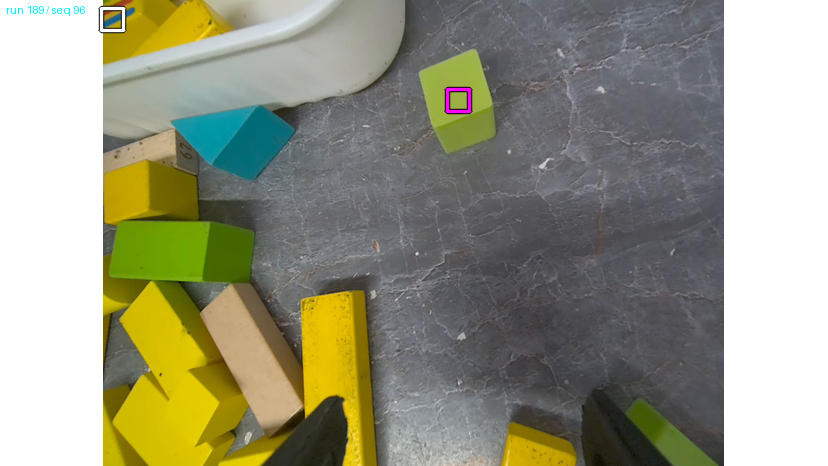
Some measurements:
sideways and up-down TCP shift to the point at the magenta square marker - left: 0.1 in, then up: 3.0 in
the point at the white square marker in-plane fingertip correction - left: 8.6 in, then up: 4.5 in
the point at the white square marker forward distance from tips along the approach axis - 6.6 in
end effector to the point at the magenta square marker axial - 3.9 in
